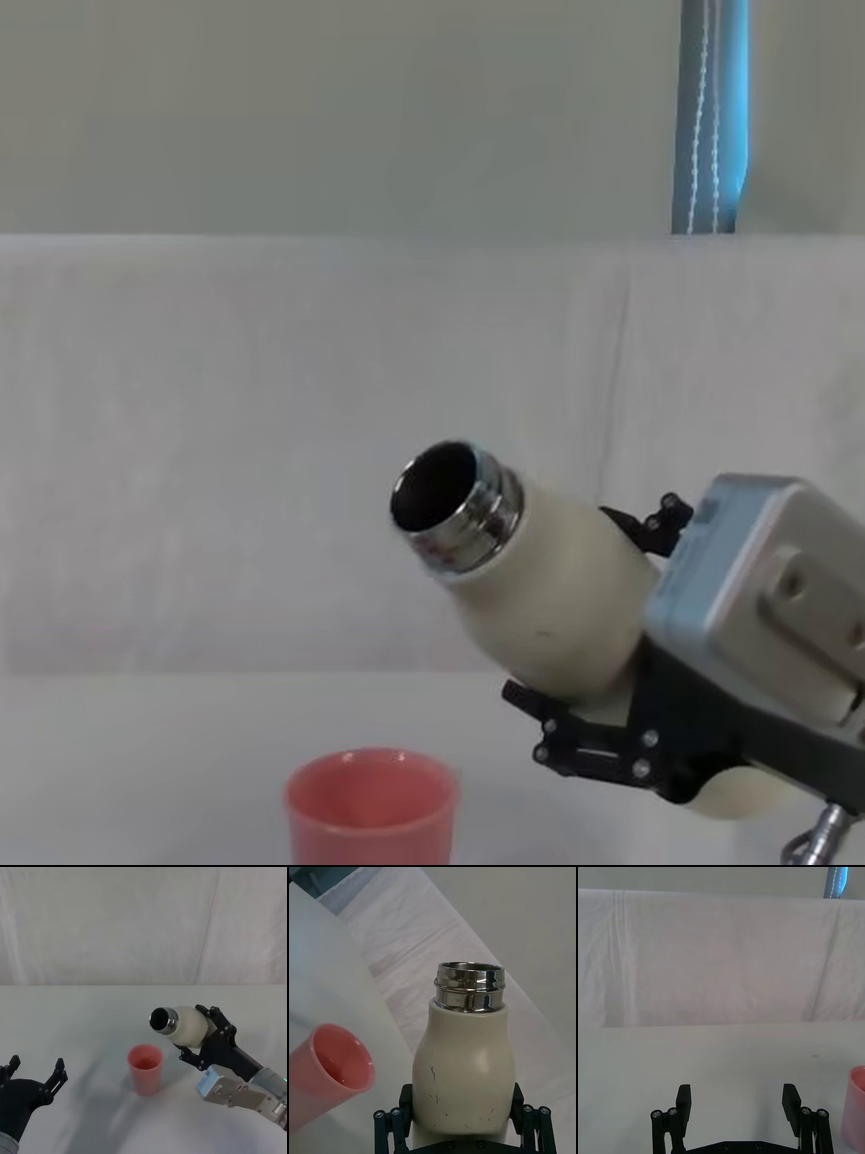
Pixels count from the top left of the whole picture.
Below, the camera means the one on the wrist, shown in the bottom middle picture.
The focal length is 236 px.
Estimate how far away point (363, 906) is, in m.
0.807
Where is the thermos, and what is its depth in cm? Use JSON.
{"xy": [464, 1069], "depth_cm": 13.3}
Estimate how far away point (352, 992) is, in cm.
48.3
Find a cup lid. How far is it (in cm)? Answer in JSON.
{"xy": [318, 1077], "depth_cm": 16.5}
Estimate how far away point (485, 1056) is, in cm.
13.4
